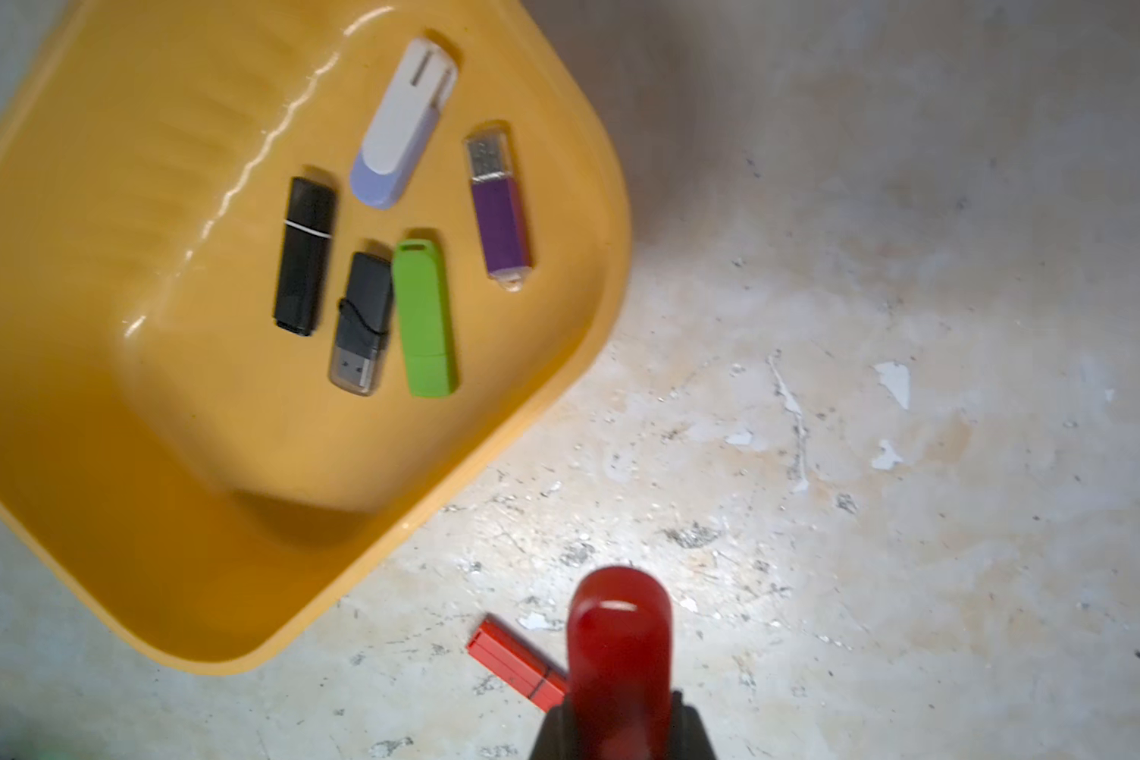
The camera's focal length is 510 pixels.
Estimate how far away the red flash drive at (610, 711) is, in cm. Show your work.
True span ≈ 1.4 cm
Edge pixels: (572, 711), (671, 713)
Span in the image = √((671 − 572)² + (713 − 711)²) = 99 px
Depth = focal length × true span / span in the image = 510 × 1.4 / 99 = 7.2 cm
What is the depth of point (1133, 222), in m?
0.179
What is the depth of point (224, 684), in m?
0.277
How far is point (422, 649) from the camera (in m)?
0.256
